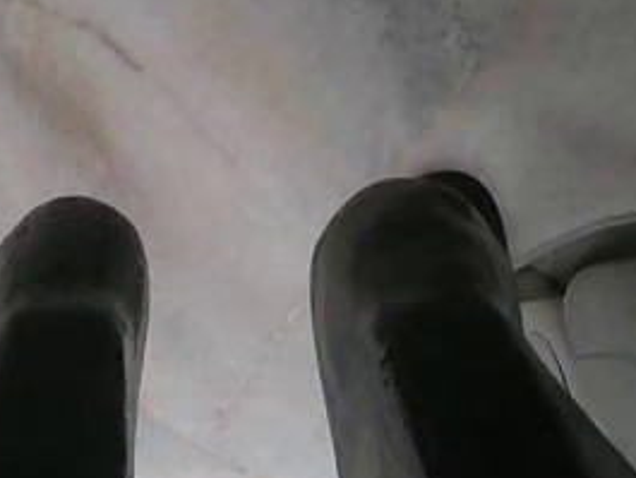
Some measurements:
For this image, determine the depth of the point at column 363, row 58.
Roughly 24.1 in.

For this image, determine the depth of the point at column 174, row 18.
Roughly 23.9 in.

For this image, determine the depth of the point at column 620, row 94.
Roughly 24.2 in.

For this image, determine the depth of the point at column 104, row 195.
Roughly 24.5 in.

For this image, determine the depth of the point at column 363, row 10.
Roughly 23.9 in.

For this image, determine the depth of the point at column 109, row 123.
Roughly 24.2 in.

